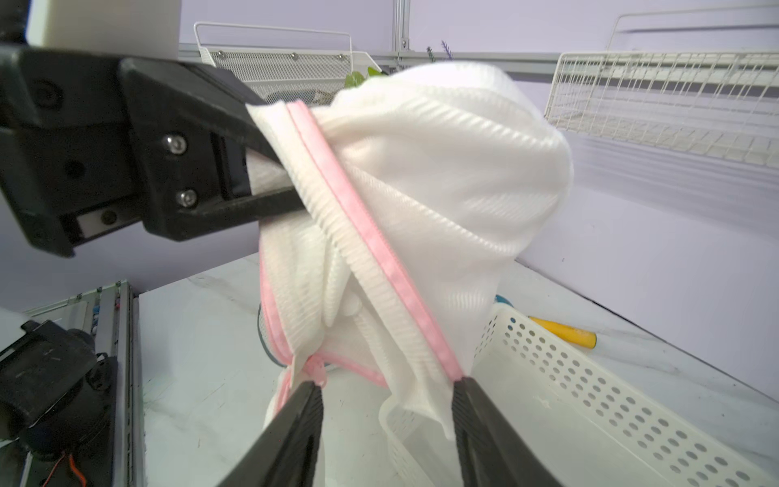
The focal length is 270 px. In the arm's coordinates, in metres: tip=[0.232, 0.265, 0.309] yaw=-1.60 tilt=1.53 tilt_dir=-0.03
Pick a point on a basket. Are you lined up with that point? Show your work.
Basket: pixel (601, 435)
Spot straight below the gripper: below the picture
Error right in the picture ≈ 0.283 m
Error up in the picture ≈ 0.136 m
Picture right, in the arm's axes = (cos(yaw), sin(yaw)) = (cos(-1.60), sin(-1.60)) = (-0.029, -1.000)
Picture up, in the arm's axes = (-sin(yaw), cos(yaw)) = (1.000, -0.029)
Move = error right × picture right + error up × picture up = 0.283 × (-0.029, -1.000) + 0.136 × (1.000, -0.029) = (0.128, -0.287) m
Target = tip + move = (0.232, 0.265) + (0.128, -0.287) = (0.360, -0.022) m
Length of the move = √(0.128² + (-0.287)²) = 0.314 m
Lined up (within 0.02 m)? 0.314 ≥ 0.02, so no
